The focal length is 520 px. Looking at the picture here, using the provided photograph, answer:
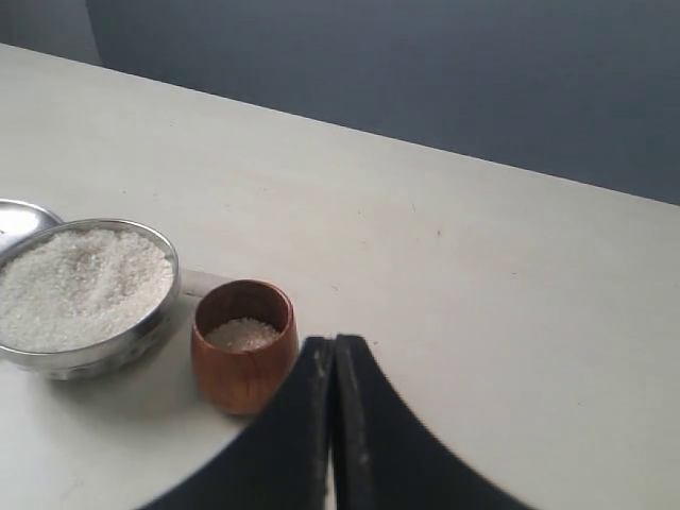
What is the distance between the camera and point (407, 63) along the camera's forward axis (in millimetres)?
944

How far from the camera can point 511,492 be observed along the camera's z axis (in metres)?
0.346

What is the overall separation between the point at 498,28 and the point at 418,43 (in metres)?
0.136

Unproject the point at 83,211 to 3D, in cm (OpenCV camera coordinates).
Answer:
(-26.3, -2.2, 54.4)

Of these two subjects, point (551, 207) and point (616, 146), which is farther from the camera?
point (616, 146)

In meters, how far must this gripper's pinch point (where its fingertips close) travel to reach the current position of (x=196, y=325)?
0.234

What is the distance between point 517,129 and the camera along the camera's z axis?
0.938 meters

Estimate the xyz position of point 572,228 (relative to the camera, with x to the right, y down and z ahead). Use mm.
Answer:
(256, -5, 577)

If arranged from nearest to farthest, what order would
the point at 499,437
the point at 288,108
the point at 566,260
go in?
1. the point at 499,437
2. the point at 566,260
3. the point at 288,108

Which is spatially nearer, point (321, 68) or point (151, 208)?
point (151, 208)

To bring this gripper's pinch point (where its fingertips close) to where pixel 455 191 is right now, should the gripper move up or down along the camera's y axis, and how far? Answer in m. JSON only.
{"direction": "up", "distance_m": 0.081}

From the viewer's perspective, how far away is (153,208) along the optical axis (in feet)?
1.821

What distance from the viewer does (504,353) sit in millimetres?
436

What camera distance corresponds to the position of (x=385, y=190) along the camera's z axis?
612mm

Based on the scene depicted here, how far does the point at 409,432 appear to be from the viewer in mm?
78

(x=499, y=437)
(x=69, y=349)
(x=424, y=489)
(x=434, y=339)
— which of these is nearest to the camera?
(x=424, y=489)

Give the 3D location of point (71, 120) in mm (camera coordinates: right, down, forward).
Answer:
(-348, -148, 690)

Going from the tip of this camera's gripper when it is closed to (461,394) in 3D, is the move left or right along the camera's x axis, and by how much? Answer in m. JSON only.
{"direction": "right", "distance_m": 0.094}

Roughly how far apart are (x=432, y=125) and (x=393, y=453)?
3.183 feet

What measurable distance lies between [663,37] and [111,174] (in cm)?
78.9

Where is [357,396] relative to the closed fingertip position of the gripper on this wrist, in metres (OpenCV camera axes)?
(0.004, -0.004, -0.032)

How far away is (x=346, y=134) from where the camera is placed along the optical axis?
28.08 inches

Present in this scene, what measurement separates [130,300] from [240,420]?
121mm

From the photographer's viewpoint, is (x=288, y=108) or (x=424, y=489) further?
(x=288, y=108)

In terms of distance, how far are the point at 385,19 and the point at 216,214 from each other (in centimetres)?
54.2

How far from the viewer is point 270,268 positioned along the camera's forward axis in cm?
49.7

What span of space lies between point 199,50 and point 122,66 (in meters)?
0.240
